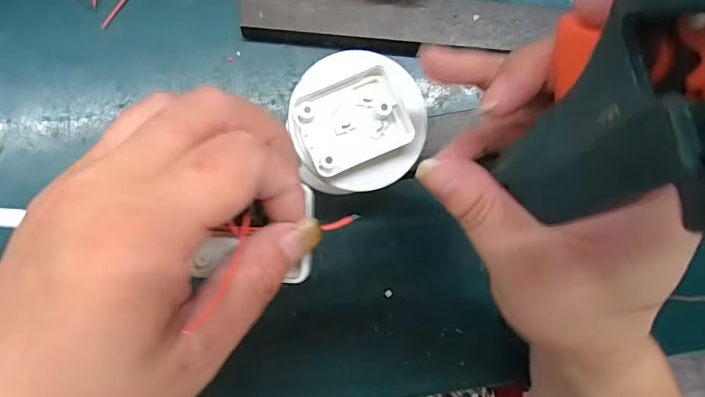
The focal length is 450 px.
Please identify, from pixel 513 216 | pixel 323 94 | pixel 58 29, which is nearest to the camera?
pixel 513 216

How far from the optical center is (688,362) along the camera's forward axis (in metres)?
0.611

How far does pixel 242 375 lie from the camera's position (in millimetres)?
261

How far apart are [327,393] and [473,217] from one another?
0.168m

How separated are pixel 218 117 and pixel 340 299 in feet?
0.552

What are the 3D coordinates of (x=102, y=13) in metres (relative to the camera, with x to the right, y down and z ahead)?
(-0.148, -0.110, 0.259)

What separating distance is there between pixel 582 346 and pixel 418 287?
118 mm

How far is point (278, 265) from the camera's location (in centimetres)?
15.3

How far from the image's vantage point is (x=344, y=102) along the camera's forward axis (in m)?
0.211

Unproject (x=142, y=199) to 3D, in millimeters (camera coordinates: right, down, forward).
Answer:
(-56, 0, 119)

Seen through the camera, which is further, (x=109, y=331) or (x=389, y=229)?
(x=389, y=229)

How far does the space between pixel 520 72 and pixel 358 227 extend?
0.489 feet

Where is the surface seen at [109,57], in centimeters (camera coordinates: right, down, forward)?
(-14.4, -8.3, 26.0)

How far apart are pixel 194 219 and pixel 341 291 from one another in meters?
0.168

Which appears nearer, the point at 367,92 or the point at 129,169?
the point at 129,169

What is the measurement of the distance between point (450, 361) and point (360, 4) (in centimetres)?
22.5

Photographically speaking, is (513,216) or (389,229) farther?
(389,229)

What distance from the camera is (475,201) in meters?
0.167

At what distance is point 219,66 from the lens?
270 millimetres

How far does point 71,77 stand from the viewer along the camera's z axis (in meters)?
0.256

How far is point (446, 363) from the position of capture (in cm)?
28.9

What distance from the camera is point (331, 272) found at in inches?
10.93

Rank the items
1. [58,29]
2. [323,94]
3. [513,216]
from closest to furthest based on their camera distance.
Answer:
[513,216]
[323,94]
[58,29]
